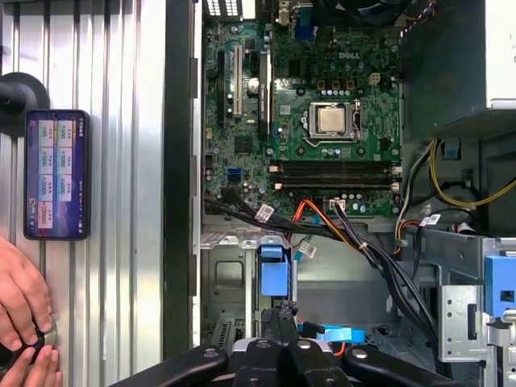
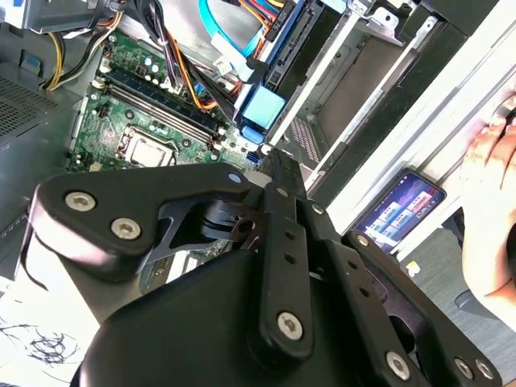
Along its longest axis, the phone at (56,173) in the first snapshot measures 0.165 meters.
